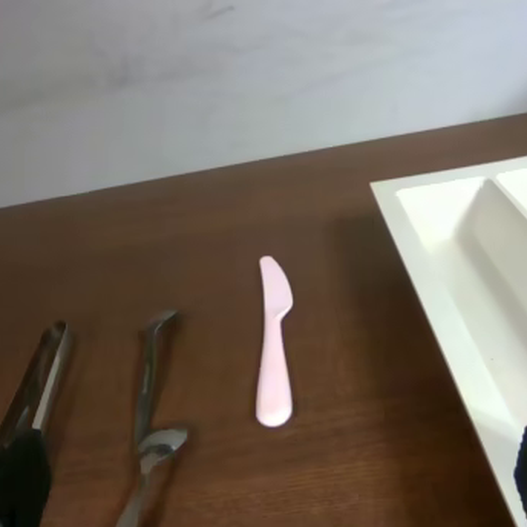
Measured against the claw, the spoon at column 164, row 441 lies left.
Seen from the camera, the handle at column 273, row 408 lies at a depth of 0.301 m.
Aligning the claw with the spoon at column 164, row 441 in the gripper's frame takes 0.072 m left and 0.143 m down.
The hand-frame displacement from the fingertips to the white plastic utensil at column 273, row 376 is 0.009 m left, 0.127 m down and 0.190 m forward.
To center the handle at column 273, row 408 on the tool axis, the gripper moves 0.008 m left and 0.132 m down.
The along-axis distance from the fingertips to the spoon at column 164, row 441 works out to 0.148 m.
